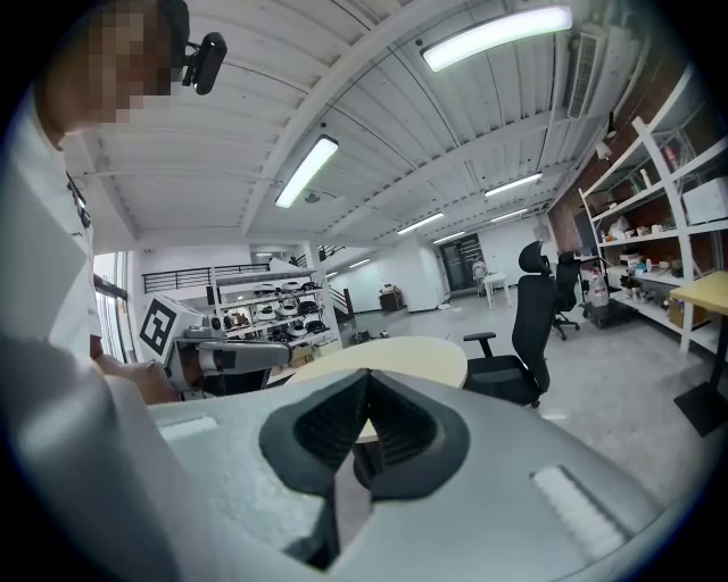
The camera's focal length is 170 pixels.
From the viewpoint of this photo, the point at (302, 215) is 2.9 m away.
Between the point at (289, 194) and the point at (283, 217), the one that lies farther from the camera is the point at (283, 217).
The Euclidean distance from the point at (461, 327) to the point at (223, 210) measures 4.6 m.
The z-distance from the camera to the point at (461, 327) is 3.1 m.
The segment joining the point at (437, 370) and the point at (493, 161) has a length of 3.4 m.
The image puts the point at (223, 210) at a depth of 2.0 m.
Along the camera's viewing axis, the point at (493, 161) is 2.2 m out.
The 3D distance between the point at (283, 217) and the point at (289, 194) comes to 1.2 m.
